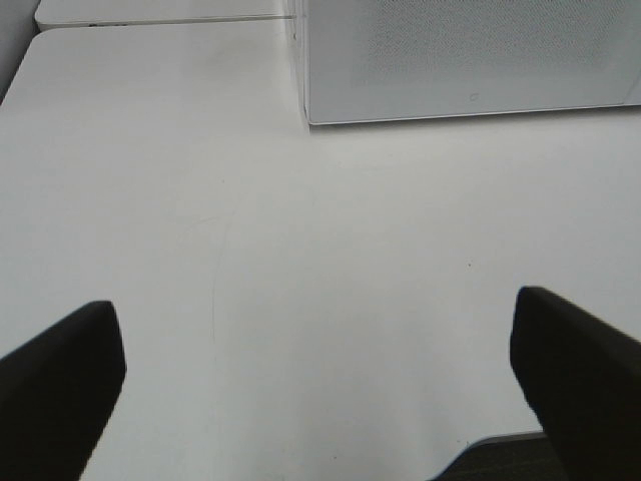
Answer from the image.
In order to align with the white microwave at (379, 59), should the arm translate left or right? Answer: right
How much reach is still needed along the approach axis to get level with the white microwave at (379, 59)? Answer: 0.391 metres
